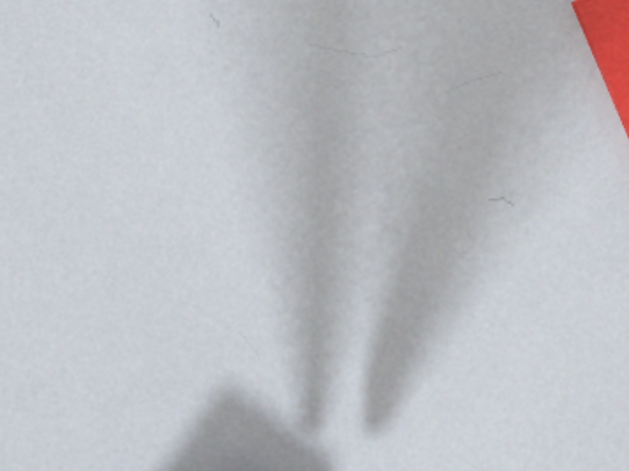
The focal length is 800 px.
How much distance lies between the point at (322, 102) and the point at (190, 343), point to point, in centimeters? Answer in JSON.
=> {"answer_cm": 5.4}
From this vantage point, how far off is the point at (563, 255), in centimeters? Answer in JSON.
=> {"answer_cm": 15.5}
is the point at (512, 148) further away than 24 cm from cam
Answer in JSON.
=> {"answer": false}
From the camera, how far is the point at (591, 4), in centimeters? Answer in JSON.
=> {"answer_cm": 14.6}
The point at (4, 408): more than 10 cm from the lens or not? Answer in JSON.
=> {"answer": true}
Please tell me the depth of the point at (605, 382) as seen from the camera. Answer in centimeters. Answer in JSON.
=> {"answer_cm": 15.8}
